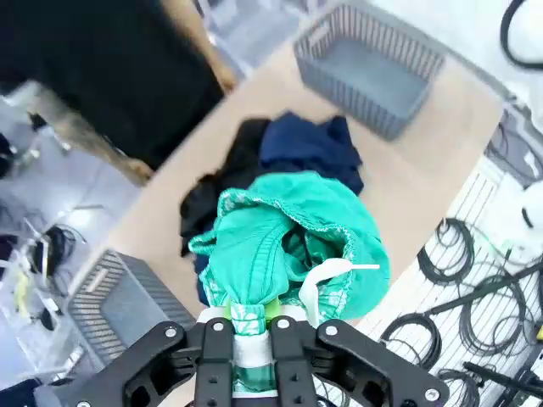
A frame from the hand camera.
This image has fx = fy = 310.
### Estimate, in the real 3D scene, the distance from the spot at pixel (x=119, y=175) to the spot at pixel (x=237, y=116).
About 1.400 metres, straight-line.

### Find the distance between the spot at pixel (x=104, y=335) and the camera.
Close to 0.629 metres.

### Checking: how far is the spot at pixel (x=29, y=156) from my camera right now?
Looks like 2.097 metres.

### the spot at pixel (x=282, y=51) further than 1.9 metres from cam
No

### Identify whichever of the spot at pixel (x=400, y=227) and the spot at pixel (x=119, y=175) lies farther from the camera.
the spot at pixel (x=119, y=175)

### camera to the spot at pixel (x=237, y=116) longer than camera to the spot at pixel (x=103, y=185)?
No

